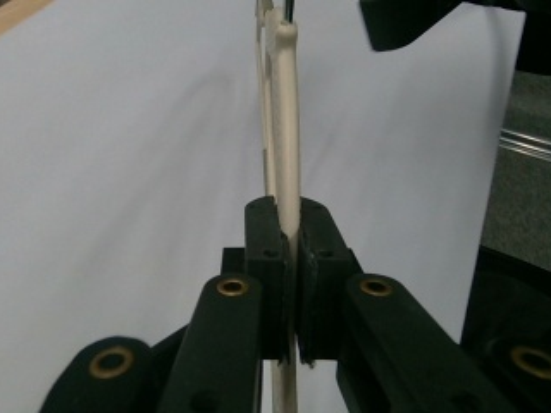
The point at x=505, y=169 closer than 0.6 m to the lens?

No

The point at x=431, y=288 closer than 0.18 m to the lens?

No

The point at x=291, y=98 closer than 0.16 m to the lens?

Yes

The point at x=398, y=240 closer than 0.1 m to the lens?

No

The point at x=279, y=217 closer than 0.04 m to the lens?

No

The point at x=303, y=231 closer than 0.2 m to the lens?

Yes

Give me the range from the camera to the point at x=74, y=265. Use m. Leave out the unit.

0.23

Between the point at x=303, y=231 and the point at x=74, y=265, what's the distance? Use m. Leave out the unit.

0.20

